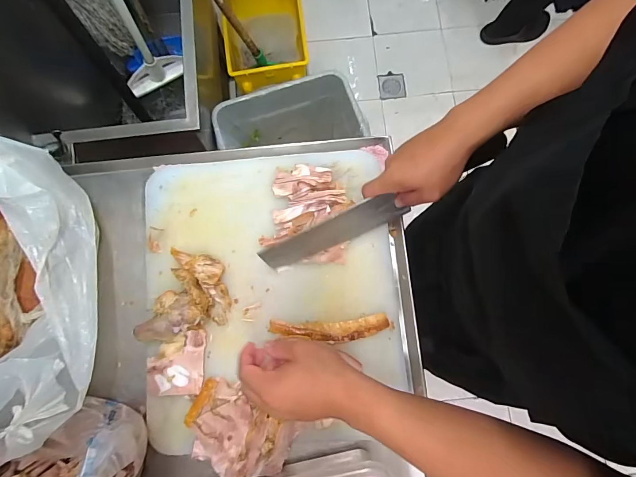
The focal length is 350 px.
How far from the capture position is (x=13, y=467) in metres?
0.38

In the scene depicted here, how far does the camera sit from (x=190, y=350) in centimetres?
47.2

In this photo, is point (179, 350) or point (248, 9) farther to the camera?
point (248, 9)

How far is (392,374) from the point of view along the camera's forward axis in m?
0.46

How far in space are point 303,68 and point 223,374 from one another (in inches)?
39.11

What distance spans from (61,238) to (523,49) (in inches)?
67.84

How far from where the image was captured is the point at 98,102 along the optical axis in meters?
0.99

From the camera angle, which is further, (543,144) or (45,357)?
(45,357)

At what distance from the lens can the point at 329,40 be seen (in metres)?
1.48

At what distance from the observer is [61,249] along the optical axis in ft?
1.43

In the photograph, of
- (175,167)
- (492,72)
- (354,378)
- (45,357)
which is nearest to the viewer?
(354,378)

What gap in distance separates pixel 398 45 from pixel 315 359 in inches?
59.05

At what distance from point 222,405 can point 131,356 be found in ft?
0.53

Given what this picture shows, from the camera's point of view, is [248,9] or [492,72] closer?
[248,9]

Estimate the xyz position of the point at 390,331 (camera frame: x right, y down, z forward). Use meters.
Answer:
(0.097, 0.126, 0.479)

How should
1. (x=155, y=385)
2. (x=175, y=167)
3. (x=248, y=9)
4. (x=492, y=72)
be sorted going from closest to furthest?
(x=155, y=385) → (x=175, y=167) → (x=248, y=9) → (x=492, y=72)

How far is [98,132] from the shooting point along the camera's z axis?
0.71 meters

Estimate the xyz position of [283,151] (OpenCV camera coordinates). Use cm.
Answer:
(-5.3, -13.4, 54.4)

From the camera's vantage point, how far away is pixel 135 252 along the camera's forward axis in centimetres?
53.7

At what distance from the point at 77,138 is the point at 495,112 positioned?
29.33 inches

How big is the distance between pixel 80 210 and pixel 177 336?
20.9cm

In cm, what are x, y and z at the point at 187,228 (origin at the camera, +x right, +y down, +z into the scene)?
(-18.6, -1.4, 50.7)

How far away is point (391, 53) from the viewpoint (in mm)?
1477
